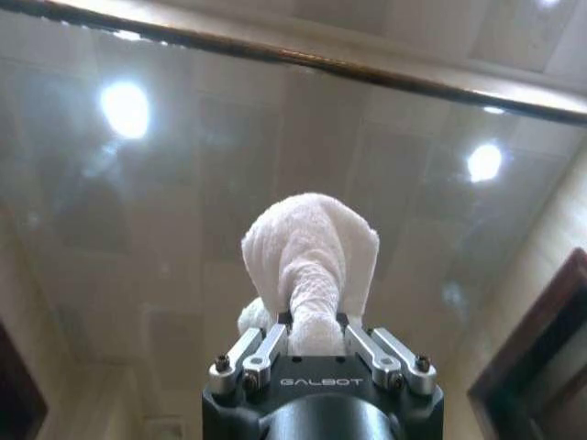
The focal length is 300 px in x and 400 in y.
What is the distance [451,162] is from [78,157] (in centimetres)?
121.8

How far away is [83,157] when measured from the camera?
906 millimetres

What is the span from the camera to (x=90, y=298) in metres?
1.178

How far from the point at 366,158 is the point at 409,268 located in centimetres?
46.6

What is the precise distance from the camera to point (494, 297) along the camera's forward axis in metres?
1.362

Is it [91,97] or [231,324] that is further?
[231,324]

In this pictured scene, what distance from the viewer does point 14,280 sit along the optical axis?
100.4 centimetres

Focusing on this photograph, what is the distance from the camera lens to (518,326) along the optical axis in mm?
1221

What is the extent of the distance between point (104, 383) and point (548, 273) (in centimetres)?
192.9

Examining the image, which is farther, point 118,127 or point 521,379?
point 521,379

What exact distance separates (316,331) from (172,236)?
3.353ft

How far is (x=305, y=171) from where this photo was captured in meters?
0.994

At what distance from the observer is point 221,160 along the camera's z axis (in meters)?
0.950

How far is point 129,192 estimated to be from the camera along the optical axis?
974 millimetres

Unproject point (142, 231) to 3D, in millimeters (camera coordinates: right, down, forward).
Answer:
(-555, 18, 1049)

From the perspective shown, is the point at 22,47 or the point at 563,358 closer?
the point at 22,47

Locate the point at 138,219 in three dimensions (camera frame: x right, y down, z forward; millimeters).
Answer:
(-559, -13, 1026)

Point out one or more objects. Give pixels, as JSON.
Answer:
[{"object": "glass", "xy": [137, 211]}]
